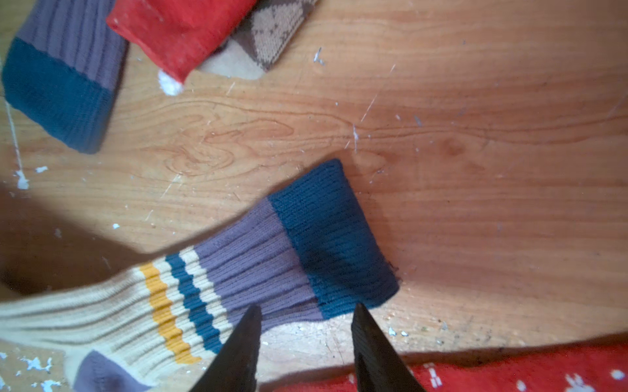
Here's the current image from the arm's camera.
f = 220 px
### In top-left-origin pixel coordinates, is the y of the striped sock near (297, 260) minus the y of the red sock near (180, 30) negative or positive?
positive

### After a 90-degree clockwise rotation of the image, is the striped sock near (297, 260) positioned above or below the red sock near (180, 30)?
below

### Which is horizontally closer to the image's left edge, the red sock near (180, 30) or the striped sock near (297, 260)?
the red sock

